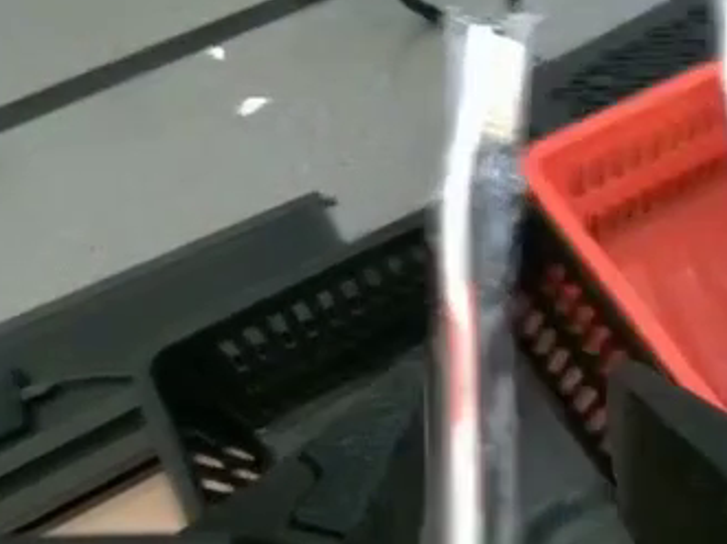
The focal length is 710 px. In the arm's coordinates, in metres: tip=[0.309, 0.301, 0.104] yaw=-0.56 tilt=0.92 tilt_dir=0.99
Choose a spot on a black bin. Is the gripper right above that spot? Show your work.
Black bin: at (288, 343)
Spot straight below the gripper: (487, 492)
Gap right in the image ≈ -0.050 m
Gap up in the image ≈ 0.041 m
Image right, in the arm's axes = (cos(yaw), sin(yaw)) = (cos(-0.56), sin(-0.56)) = (0.847, -0.531)
Image up, in the arm's axes = (-sin(yaw), cos(yaw)) = (0.531, 0.847)
Move = gap right · image right + gap up · image up = -0.050 · (0.847, -0.531) + 0.041 · (0.531, 0.847) = (-0.021, 0.061) m
Target = tip + move = (0.309, 0.301) + (-0.021, 0.061) = (0.288, 0.362) m
Distance to move = √((-0.021)² + 0.061²) = 0.065 m
Lined up (within 0.02 m)? 0.065 ≥ 0.02, so no
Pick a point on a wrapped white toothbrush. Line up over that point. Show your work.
Wrapped white toothbrush: at (475, 235)
Spot straight below the gripper: (487, 492)
Gap right in the image ≈ -0.002 m
Gap up in the image ≈ 0.056 m
Image right, in the arm's axes = (cos(yaw), sin(yaw)) = (cos(-0.56), sin(-0.56)) = (0.847, -0.531)
Image up, in the arm's axes = (-sin(yaw), cos(yaw)) = (0.531, 0.847)
Move = gap right · image right + gap up · image up = -0.002 · (0.847, -0.531) + 0.056 · (0.531, 0.847) = (0.028, 0.048) m
Target = tip + move = (0.309, 0.301) + (0.028, 0.048) = (0.337, 0.349) m
Distance to move = √(0.028² + 0.048²) = 0.056 m
Lined up to begin with (within 0.02 m)? 0.056 ≥ 0.02, so no
